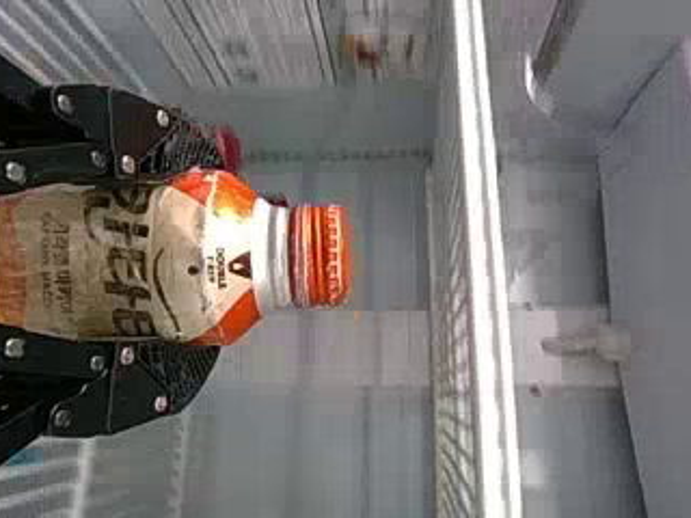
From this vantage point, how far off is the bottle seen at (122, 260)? 0.153m.
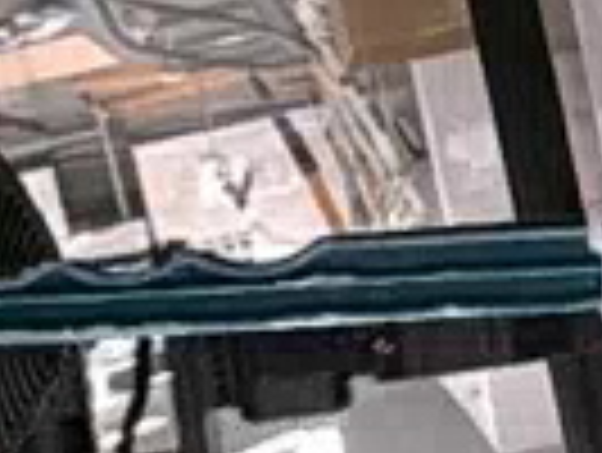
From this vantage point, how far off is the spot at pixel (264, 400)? 0.386m.
